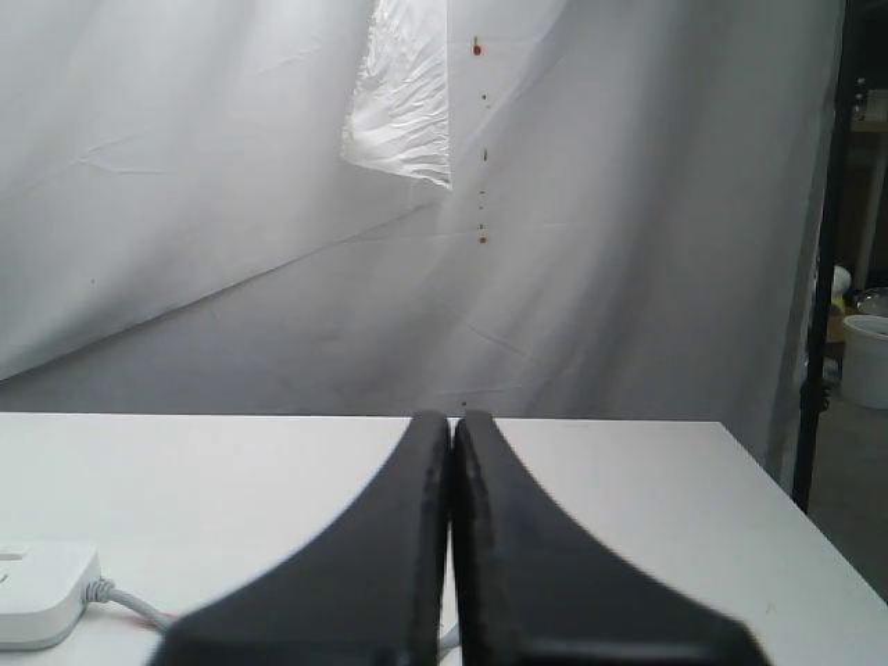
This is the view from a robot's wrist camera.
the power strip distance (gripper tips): 0.394 metres
